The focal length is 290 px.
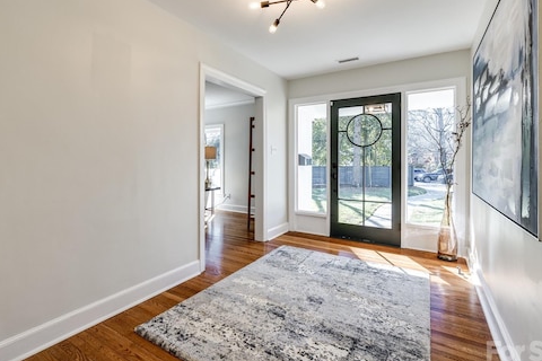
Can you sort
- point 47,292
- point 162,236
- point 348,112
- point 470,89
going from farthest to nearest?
point 348,112
point 470,89
point 162,236
point 47,292

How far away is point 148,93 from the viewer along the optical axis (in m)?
2.37

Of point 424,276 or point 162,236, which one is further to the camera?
point 424,276

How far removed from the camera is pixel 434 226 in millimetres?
4081

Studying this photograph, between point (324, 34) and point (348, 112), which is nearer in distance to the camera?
point (324, 34)

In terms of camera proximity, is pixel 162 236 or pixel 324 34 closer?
pixel 162 236

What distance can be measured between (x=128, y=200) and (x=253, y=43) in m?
2.25

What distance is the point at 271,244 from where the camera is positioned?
4182 millimetres

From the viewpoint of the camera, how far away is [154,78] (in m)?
2.40

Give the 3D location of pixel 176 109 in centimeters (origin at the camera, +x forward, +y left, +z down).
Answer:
(265, 91, -68)

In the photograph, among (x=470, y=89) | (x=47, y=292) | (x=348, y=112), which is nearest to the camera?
(x=47, y=292)

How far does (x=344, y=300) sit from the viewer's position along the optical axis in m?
2.59

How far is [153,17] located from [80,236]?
191 centimetres

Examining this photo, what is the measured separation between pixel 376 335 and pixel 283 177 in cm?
296

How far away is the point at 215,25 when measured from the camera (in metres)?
2.81

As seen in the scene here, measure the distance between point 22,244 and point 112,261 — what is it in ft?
2.13

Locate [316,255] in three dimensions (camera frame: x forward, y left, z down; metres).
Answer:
(3.70, -0.54, 0.92)

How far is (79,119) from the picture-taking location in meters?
1.88

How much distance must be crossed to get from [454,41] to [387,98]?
0.95 m

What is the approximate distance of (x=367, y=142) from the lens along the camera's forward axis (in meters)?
4.32

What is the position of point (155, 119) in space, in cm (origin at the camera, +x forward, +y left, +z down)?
(245, 104, -55)

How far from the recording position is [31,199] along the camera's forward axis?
166 cm

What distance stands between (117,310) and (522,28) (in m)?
3.02
